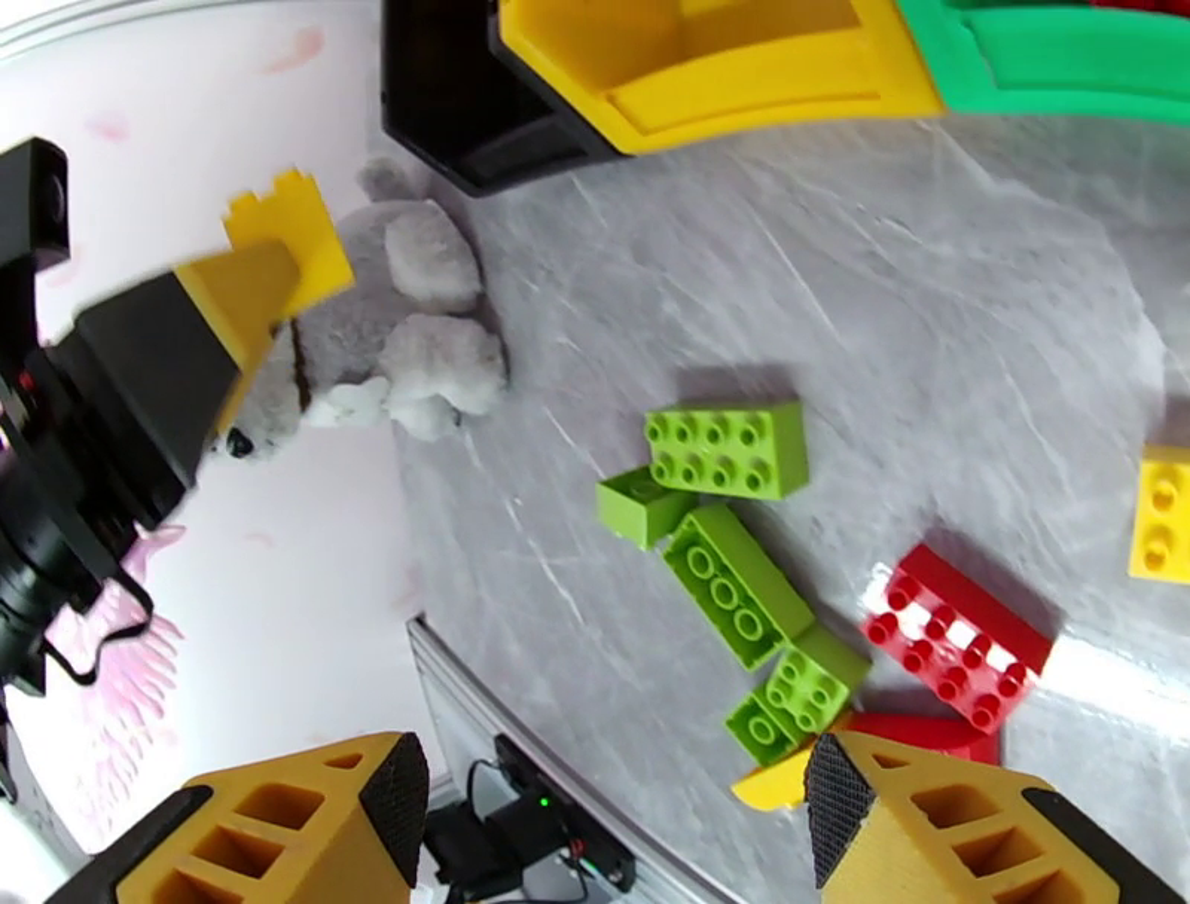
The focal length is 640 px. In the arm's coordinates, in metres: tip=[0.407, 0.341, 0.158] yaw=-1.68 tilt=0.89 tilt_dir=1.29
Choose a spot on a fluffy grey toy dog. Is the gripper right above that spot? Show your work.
Fluffy grey toy dog: pixel (402, 348)
Spot straight below the gripper: (970, 507)
Error right in the picture ≈ -0.283 m
Error up in the picture ≈ 0.020 m
Picture right, in the arm's axes = (cos(yaw), sin(yaw)) = (cos(-1.68), sin(-1.68)) = (-0.109, -0.994)
Picture up, in the arm's axes = (-sin(yaw), cos(yaw)) = (0.994, -0.109)
Move = error right · picture right + error up · picture up = -0.283 · (-0.109, -0.994) + 0.020 · (0.994, -0.109) = (0.051, 0.279) m
Target = tip + move = (0.407, 0.341) + (0.051, 0.279) = (0.458, 0.620) m
Length of the move = √(0.051² + 0.279²) = 0.284 m
Lined up (within 0.02 m)? 0.284 ≥ 0.02, so no
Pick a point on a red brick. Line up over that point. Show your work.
Red brick: pixel (958, 623)
Spot straight below the gripper: (970, 507)
Error right in the picture ≈ 0.011 m
Error up in the picture ≈ -0.030 m
Picture right, in the arm's axes = (cos(yaw), sin(yaw)) = (cos(-1.68), sin(-1.68)) = (-0.109, -0.994)
Picture up, in the arm's axes = (-sin(yaw), cos(yaw)) = (0.994, -0.109)
Move = error right · picture right + error up · picture up = 0.011 · (-0.109, -0.994) + (-0.030) · (0.994, -0.109) = (-0.031, -0.008) m
Target = tip + move = (0.407, 0.341) + (-0.031, -0.008) = (0.376, 0.333) m
Length of the move = √((-0.031)² + (-0.008)²) = 0.032 m
Already lined up (within 0.02 m)? 0.032 ≥ 0.02, so no
